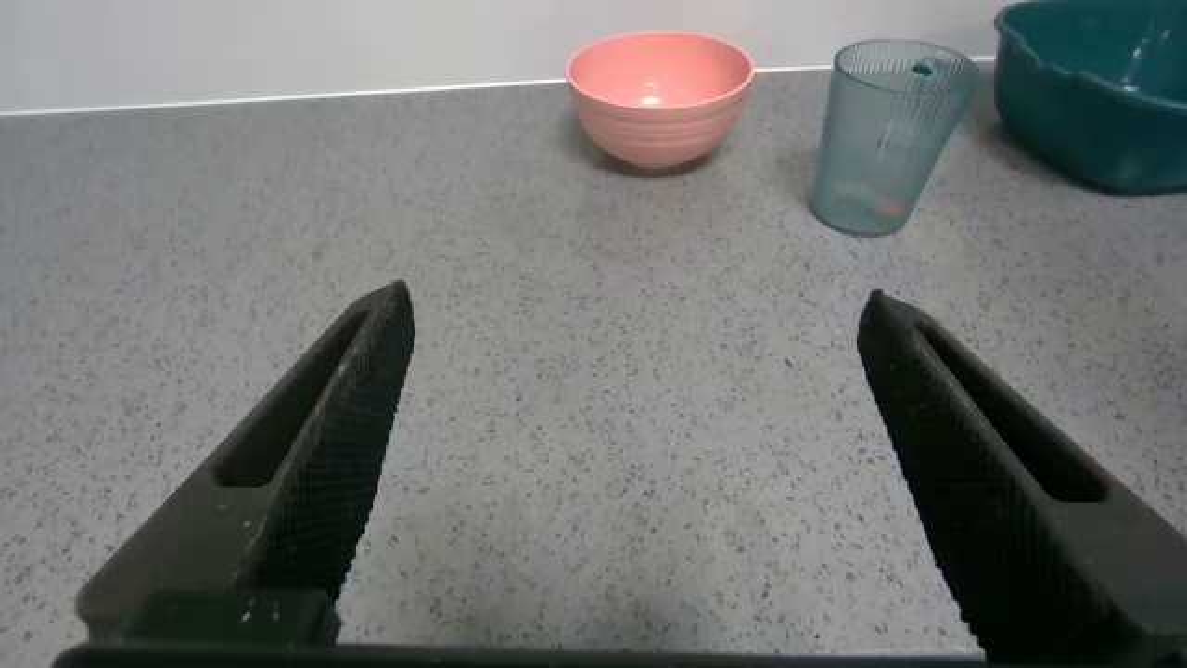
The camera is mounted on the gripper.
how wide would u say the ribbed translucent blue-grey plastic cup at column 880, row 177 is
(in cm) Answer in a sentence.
The breadth of the ribbed translucent blue-grey plastic cup at column 880, row 177 is about 7.2cm.

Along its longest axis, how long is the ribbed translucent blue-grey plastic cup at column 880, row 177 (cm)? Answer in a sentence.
The span of the ribbed translucent blue-grey plastic cup at column 880, row 177 along its longest direction is 13.2cm.

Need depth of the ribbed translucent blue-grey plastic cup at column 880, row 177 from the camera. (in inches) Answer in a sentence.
The ribbed translucent blue-grey plastic cup at column 880, row 177 lies at roughly 15.3in from the camera.

